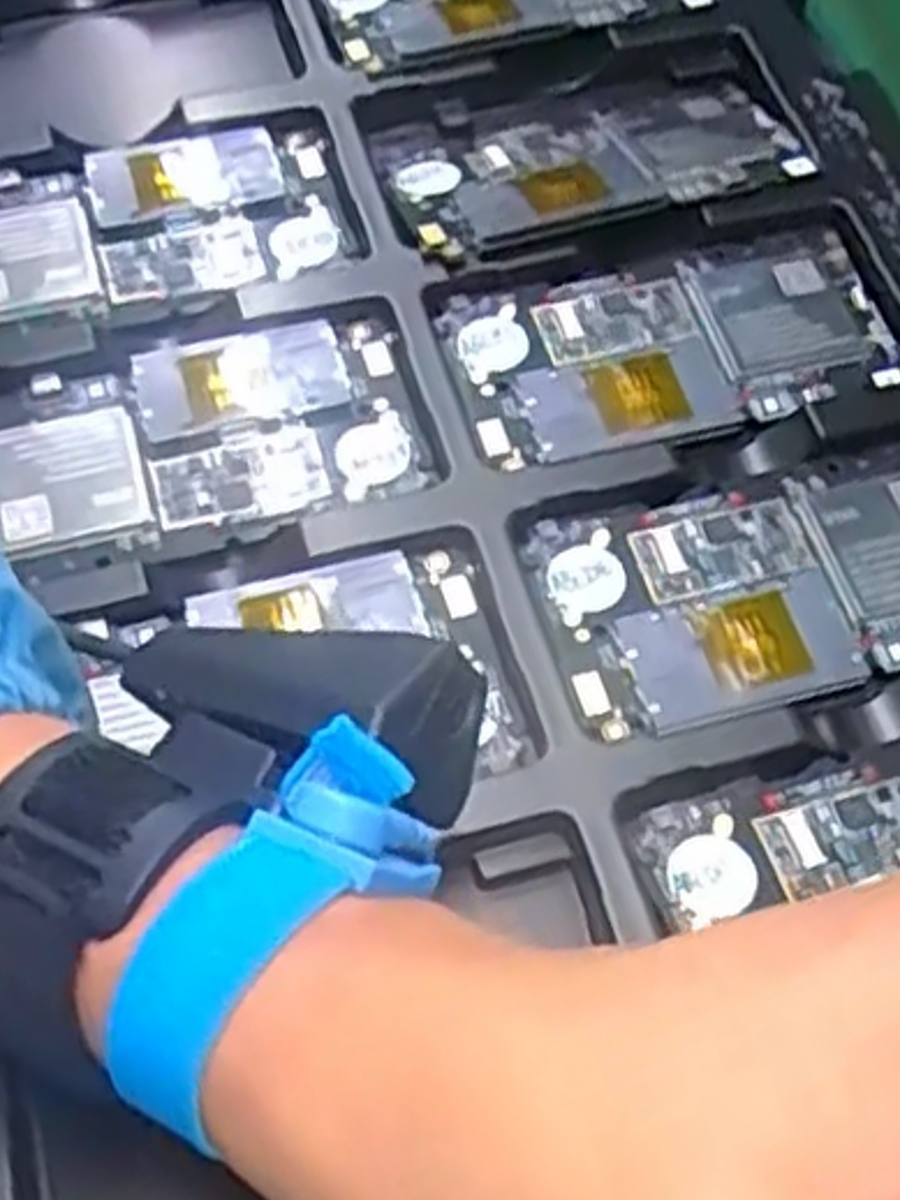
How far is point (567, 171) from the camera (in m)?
0.432
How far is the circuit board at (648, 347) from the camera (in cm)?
40.1
